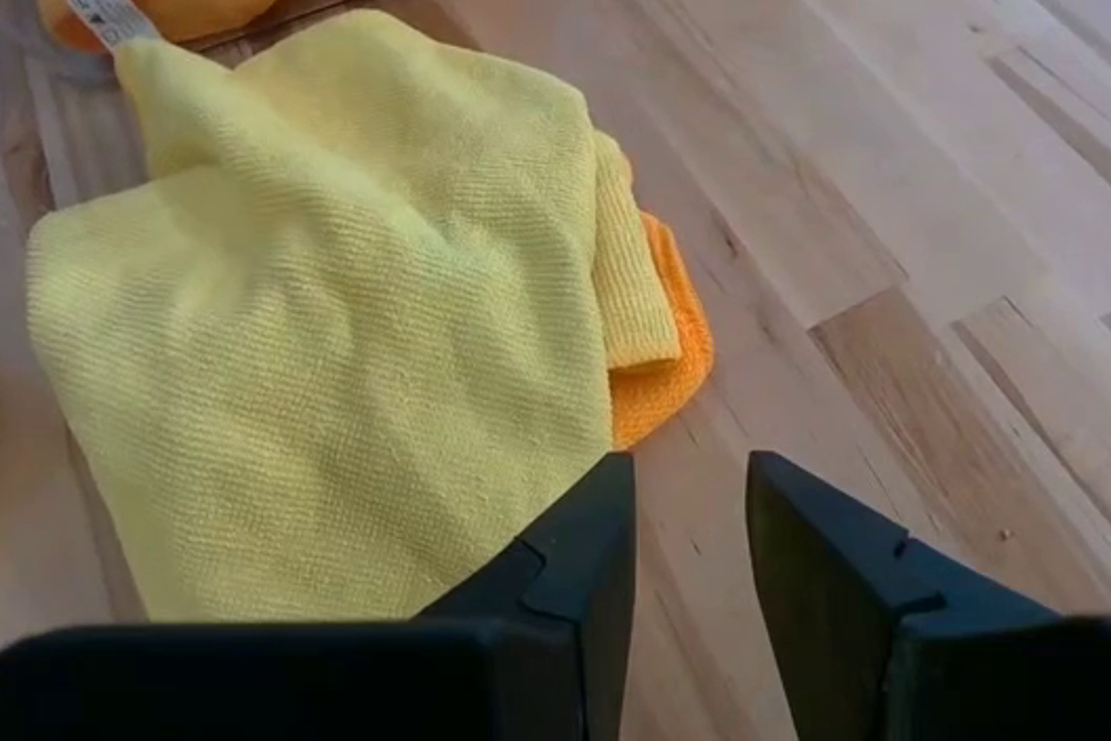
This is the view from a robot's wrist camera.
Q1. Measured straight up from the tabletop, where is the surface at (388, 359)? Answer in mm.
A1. 53 millimeters.

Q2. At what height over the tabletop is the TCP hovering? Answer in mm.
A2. 101 millimeters.

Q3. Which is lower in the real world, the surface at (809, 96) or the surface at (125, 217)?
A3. The surface at (809, 96).

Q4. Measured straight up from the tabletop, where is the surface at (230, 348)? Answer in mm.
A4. 56 millimeters.

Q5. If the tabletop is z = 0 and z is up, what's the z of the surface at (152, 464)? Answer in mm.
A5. 49 millimeters.

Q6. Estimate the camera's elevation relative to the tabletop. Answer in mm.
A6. 208 millimeters.

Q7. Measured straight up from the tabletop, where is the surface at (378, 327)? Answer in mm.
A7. 56 millimeters.

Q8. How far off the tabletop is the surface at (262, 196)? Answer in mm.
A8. 58 millimeters.

